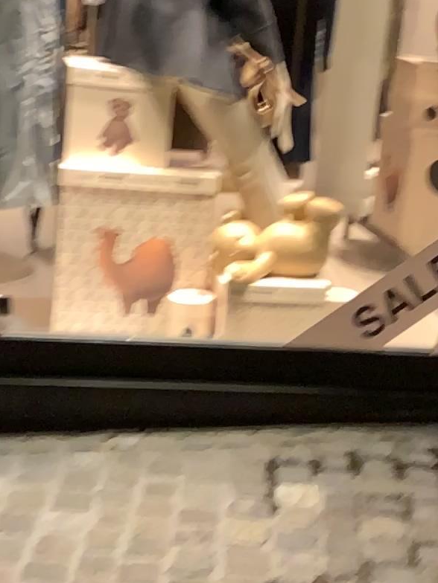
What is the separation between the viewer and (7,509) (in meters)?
2.79

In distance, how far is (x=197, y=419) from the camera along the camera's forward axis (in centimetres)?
320

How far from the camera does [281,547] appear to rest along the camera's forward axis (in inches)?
105

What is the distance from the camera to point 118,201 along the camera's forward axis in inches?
135

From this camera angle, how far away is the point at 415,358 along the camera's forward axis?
10.7ft

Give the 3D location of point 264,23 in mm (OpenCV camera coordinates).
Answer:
(131, -777, 3397)

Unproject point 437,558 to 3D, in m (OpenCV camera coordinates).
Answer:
(0.48, 0.59, 2.66)

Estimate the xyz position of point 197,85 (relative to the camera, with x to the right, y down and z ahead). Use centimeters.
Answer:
(-6, -60, 341)

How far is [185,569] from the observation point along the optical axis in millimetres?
2573

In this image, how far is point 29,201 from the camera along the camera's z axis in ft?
11.0

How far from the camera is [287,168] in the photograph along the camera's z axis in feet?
11.4

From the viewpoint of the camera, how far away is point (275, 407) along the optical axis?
10.6ft
